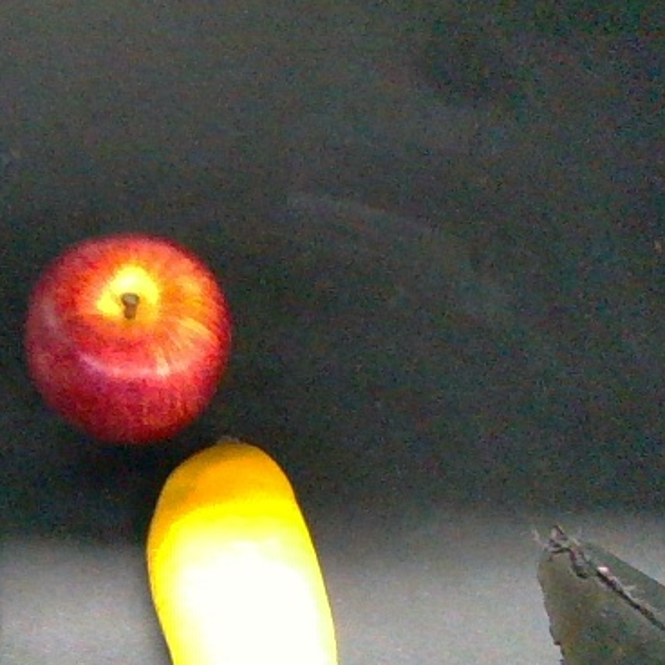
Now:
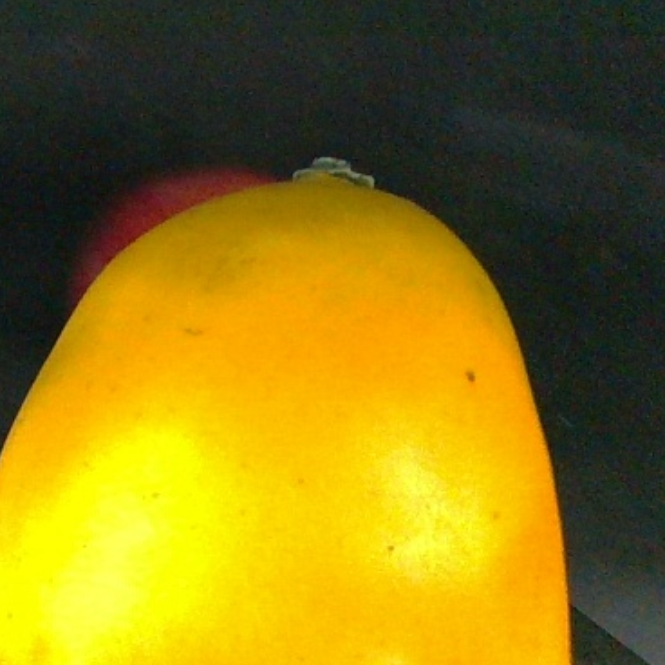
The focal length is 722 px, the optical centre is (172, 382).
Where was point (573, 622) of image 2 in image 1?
on the gripper
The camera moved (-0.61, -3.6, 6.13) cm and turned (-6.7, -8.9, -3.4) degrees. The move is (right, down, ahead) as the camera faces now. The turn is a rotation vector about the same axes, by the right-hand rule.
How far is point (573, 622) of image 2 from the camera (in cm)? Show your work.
In image 1: it moves with the camera, so can't triangulate
Depth ~ 7.5 cm
